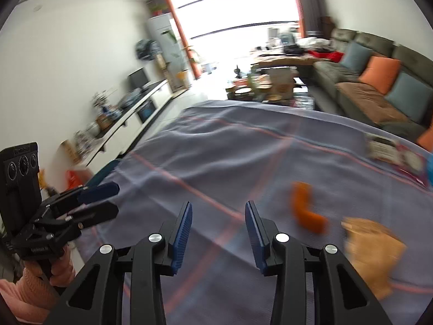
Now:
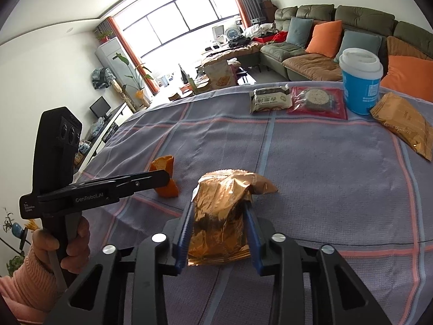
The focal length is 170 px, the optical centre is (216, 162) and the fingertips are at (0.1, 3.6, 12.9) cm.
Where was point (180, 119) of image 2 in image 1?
[293, 133]
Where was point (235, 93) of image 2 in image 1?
[352, 128]
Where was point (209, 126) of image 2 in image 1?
[334, 158]
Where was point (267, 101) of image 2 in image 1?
[386, 153]
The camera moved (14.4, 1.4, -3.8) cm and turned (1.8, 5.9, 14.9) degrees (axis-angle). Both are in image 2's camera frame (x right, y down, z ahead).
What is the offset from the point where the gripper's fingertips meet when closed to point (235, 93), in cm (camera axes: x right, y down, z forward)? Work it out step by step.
Match in image 1: (352, 128)
Lens distortion: too large to triangulate
Depth by eye ≈ 27.0 cm
Right of the camera ≈ 3.2 cm
Down from the camera ≈ -11.7 cm
From the fingertips = (right, down, depth) - fingertips = (3.2, -11.7, 27.0) - (0.1, 3.6, 12.9) = (3.1, -15.3, 14.1) cm
Between the fingers? no
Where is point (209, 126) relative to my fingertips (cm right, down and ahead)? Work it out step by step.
Match in image 1: (334, 158)
Lens distortion: too large to triangulate
Depth by eye ≈ 24.1 cm
Right of the camera = (x - centre x) × depth / focal length = (209 - 216) × 24.1 / 170 = -1.0 cm
Down from the camera = (y - centre y) × depth / focal length = (126 - 162) × 24.1 / 170 = -5.1 cm
From the fingertips = (right, down, depth) - fingertips = (-1.0, -5.1, 24.1) - (0.1, 3.6, 12.9) = (-1.1, -8.7, 11.2) cm
Between the fingers? no
